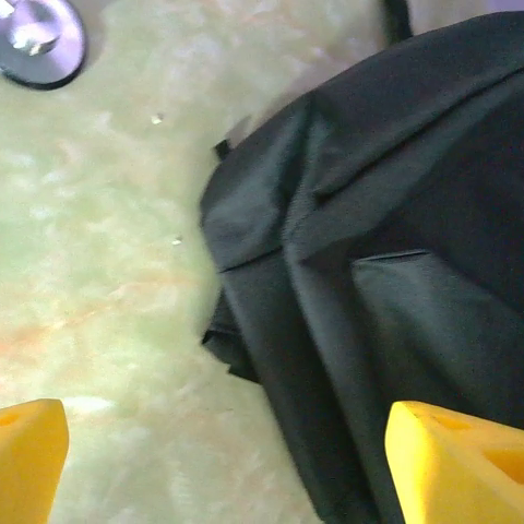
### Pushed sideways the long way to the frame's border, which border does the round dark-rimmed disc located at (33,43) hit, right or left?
right

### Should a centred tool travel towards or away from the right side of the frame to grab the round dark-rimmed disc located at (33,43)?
away from

